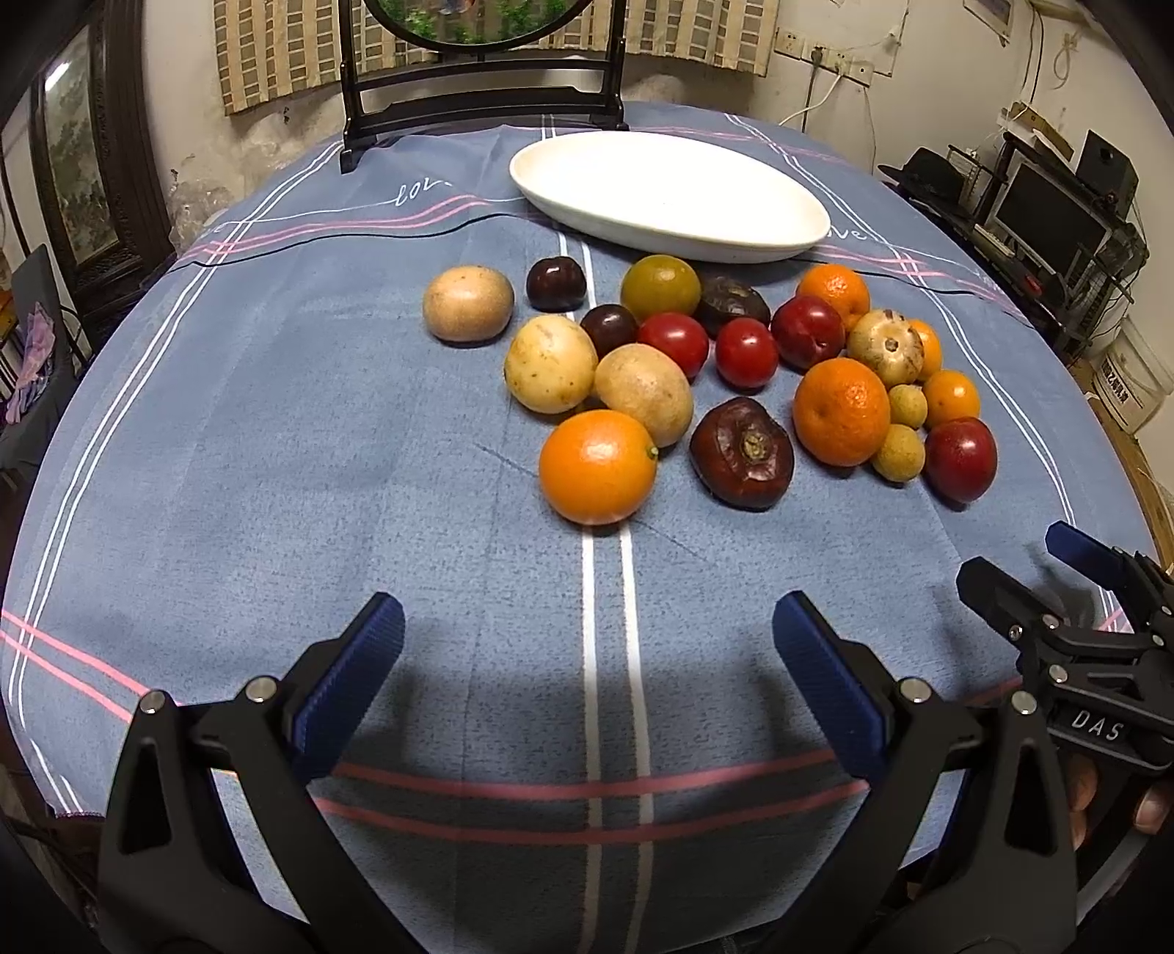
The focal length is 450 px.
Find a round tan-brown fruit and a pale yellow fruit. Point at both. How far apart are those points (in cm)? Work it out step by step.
Round tan-brown fruit: pixel (642, 382), depth ≈ 15.6 cm
Pale yellow fruit: pixel (899, 461), depth ≈ 16.1 cm
Gap in the image plane ≈ 11.8 cm
Depth gap = 16.1 − 15.6 = 0.5 cm
Straight-line distance = √(gap in the image plane² + depth gap²) = √(11.8² + 0.5²) = 11.8 cm
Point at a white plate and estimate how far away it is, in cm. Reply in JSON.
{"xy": [679, 197], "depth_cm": 32.7}
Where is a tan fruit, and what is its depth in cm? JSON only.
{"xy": [882, 339], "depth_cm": 19.6}
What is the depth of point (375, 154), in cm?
41.3
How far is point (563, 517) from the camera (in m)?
0.158
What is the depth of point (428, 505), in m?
0.156
